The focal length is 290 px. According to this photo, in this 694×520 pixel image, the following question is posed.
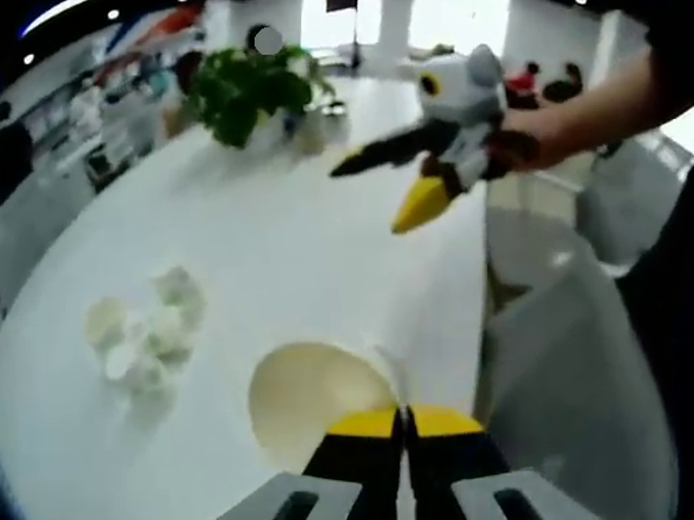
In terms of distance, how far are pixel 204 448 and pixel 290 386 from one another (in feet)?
0.765

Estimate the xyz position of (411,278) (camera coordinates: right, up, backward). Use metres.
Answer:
(0.087, -0.025, -0.388)

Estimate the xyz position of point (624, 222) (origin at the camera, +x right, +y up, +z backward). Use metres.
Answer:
(1.007, 0.169, -0.705)

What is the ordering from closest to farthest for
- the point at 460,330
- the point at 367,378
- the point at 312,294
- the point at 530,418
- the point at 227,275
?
the point at 367,378
the point at 530,418
the point at 460,330
the point at 312,294
the point at 227,275

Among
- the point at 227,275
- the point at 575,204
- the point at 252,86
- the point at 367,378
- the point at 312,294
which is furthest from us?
the point at 575,204

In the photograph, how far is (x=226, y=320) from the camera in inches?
13.94

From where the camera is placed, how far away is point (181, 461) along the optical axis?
0.222 meters

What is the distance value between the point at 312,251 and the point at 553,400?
36.7 cm

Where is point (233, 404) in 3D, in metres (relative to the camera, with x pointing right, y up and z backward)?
(-0.131, -0.152, -0.274)

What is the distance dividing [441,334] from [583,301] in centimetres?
16.8

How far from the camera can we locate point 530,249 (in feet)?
3.008

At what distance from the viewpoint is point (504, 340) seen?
29.2 cm

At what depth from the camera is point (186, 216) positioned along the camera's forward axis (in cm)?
54.4

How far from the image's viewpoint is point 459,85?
207 mm

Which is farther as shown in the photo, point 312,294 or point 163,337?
point 312,294

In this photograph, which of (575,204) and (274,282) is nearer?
(274,282)

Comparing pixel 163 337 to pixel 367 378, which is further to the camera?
pixel 163 337

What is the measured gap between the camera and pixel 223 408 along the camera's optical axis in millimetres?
270

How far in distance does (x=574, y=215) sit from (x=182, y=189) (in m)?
1.503

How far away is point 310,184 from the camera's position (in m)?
0.588

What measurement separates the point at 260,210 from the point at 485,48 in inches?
17.80

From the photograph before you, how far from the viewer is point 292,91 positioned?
1.933 feet

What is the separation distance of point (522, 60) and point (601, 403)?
5184 mm
